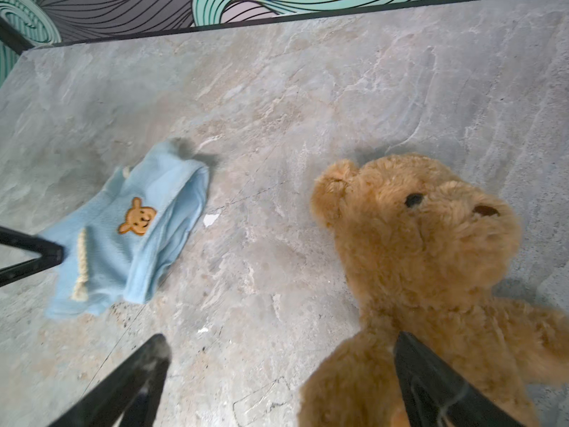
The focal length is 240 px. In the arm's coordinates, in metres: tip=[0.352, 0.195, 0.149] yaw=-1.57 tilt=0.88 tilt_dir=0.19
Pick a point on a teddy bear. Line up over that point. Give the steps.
Teddy bear: pixel (428, 236)
Spot straight below the gripper: (312, 328)
Error right in the picture ≈ 0.079 m
Error up in the picture ≈ 0.051 m
Picture right, in the arm's axes = (cos(yaw), sin(yaw)) = (cos(-1.57), sin(-1.57)) = (0.001, -1.000)
Picture up, in the arm's axes = (-sin(yaw), cos(yaw)) = (1.000, 0.001)
Move = error right · picture right + error up · picture up = 0.079 · (0.001, -1.000) + 0.051 · (1.000, 0.001) = (0.051, -0.079) m
New position = tip + move = (0.352, 0.195) + (0.051, -0.079) = (0.403, 0.116) m
Distance to move = √(0.051² + (-0.079)²) = 0.094 m
Lined up to begin with (within 0.02 m)? 0.094 ≥ 0.02, so no
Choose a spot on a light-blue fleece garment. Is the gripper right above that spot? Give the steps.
Light-blue fleece garment: pixel (129, 258)
Spot straight below the gripper: (312, 328)
Error right in the picture ≈ -0.178 m
Error up in the picture ≈ 0.062 m
Picture right, in the arm's axes = (cos(yaw), sin(yaw)) = (cos(-1.57), sin(-1.57)) = (0.001, -1.000)
Picture up, in the arm's axes = (-sin(yaw), cos(yaw)) = (1.000, 0.001)
Move = error right · picture right + error up · picture up = -0.178 · (0.001, -1.000) + 0.062 · (1.000, 0.001) = (0.062, 0.178) m
New position = tip + move = (0.352, 0.195) + (0.062, 0.178) = (0.414, 0.373) m
Distance to move = √(0.062² + 0.178²) = 0.188 m
Lined up (within 0.02 m)? 0.188 ≥ 0.02, so no
